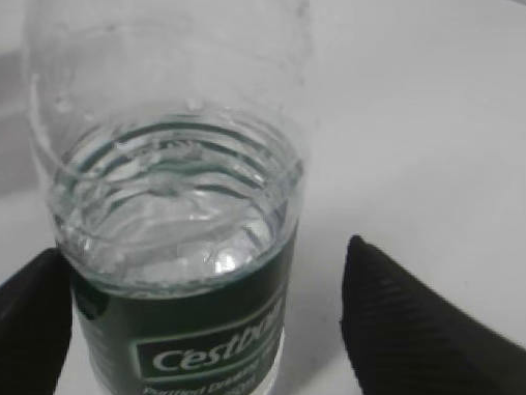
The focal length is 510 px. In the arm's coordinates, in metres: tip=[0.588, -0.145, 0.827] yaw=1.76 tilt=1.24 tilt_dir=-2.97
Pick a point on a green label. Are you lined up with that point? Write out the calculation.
Green label: at (179, 360)
Going straight down, the gripper lands at: (195, 391)
Offset right in the picture ≈ -0.007 m
Offset up in the picture ≈ -0.018 m, after correcting for the viewing angle (in raw pixels, the point is above the landing spot)
Picture right, in the arm's axes = (cos(yaw), sin(yaw)) = (cos(1.76), sin(1.76)) = (-0.188, 0.982)
Picture up, in the arm's axes = (-sin(yaw), cos(yaw)) = (-0.982, -0.188)
Move = offset right · picture right + offset up · picture up = -0.007 · (-0.188, 0.982) + (-0.018) · (-0.982, -0.188) = (0.019, -0.003) m
Goal = tip + move = (0.588, -0.145) + (0.019, -0.003) = (0.607, -0.148) m
Length of the move = √(0.019² + (-0.003)²) = 0.019 m
Lined up (within 0.02 m)? 0.019 < 0.02, so yes
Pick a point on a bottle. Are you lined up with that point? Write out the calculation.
Bottle: at (167, 54)
Going straight down, the gripper lands at: (195, 391)
Offset right in the picture ≈ -0.019 m
Offset up in the picture ≈ 0.233 m
Picture right, in the arm's axes = (cos(yaw), sin(yaw)) = (cos(1.76), sin(1.76)) = (-0.188, 0.982)
Picture up, in the arm's axes = (-sin(yaw), cos(yaw)) = (-0.982, -0.188)
Move = offset right · picture right + offset up · picture up = -0.019 · (-0.188, 0.982) + 0.233 · (-0.982, -0.188) = (-0.225, -0.062) m
Goal = tip + move = (0.588, -0.145) + (-0.225, -0.062) = (0.363, -0.207) m
Length of the move = √((-0.225)² + (-0.062)²) = 0.233 m
Lined up (within 0.02 m)? 0.233 ≥ 0.02, so no
